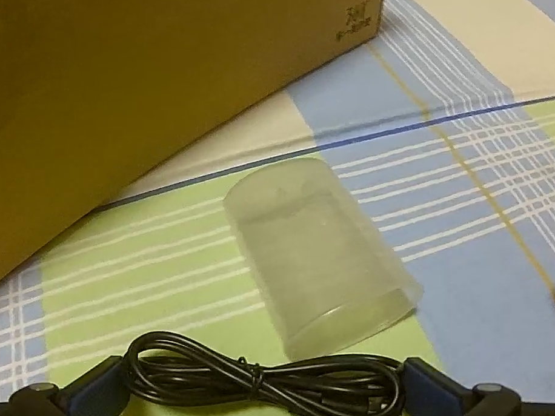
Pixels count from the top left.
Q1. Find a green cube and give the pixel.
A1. I can't tell, because I don't see any green cube.

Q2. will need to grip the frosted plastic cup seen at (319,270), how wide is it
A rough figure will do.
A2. 5cm, roughly.

